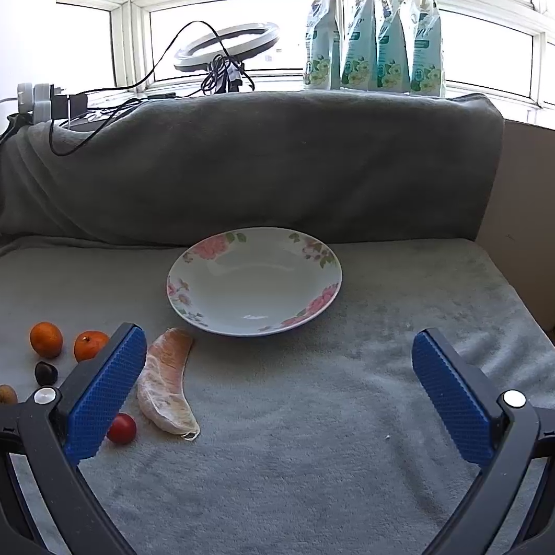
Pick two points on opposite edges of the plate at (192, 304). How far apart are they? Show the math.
Real size ≈ 17.5 cm
Opposite edges: (166, 282), (340, 282)
Size in pixels = 340 - 166 = 174 px
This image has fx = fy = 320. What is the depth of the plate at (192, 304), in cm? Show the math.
Depth = focal length × real size / size in pixels = 320 × 17.5 / 174 = 32.2 cm
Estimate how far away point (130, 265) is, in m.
0.393
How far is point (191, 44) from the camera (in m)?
0.665
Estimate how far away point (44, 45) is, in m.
0.530
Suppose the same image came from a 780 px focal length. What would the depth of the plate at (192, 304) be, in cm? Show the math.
Depth = focal length × real size / size in pixels = 780 × 17.5 / 174 = 78.4 cm
